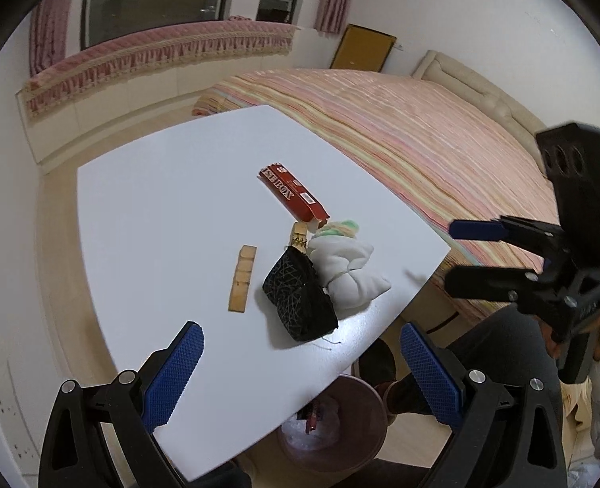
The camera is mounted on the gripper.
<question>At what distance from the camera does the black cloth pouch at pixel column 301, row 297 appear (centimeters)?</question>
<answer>About 15.0cm.</answer>
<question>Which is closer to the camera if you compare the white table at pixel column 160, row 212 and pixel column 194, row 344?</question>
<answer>Should be pixel column 194, row 344.</answer>
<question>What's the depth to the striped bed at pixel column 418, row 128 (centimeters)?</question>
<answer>Somewhere near 70.7cm.</answer>
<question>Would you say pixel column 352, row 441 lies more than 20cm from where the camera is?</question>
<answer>Yes</answer>
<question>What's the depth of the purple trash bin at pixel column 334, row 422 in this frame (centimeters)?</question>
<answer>47.4cm or so.</answer>
